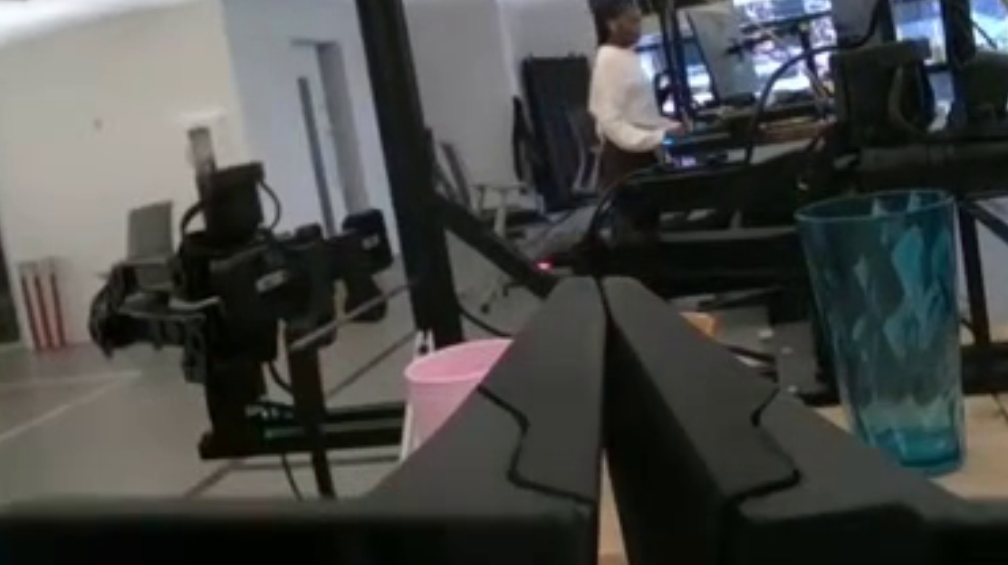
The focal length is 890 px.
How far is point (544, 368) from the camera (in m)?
0.079
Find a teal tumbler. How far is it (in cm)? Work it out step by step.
Location: (878, 237)
Opposite edges: (820, 337), (958, 329)
Span in the image = √((958 − 820)² + (337 − 329)²) = 138 px
Physical span ≈ 7.6 cm
Distance = focal length × physical span / span in the image = 890 × 7.6 / 138 = 49.0 cm
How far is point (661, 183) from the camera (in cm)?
84.7
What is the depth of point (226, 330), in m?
0.890
